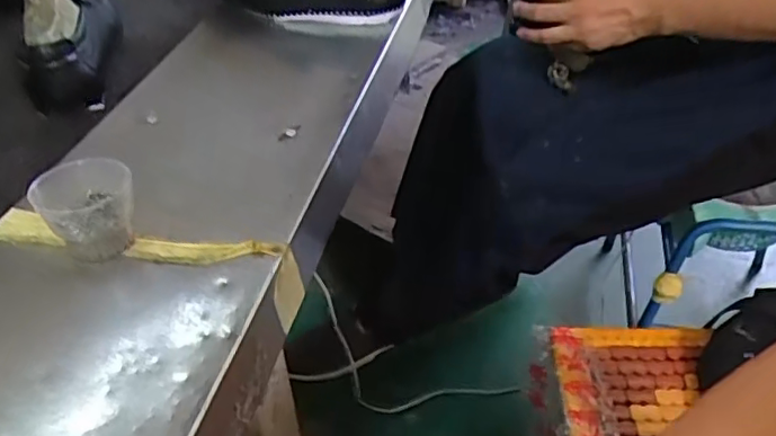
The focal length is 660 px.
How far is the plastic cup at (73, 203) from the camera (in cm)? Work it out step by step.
Endpoints: (27, 198), (133, 198)
Physical size ~ 7.5 cm
Apparent size = 133 - 27 = 106 px
Distance from the camera = focal length * physical size / apparent size = 660 * 7.5 / 106 = 46.7 cm
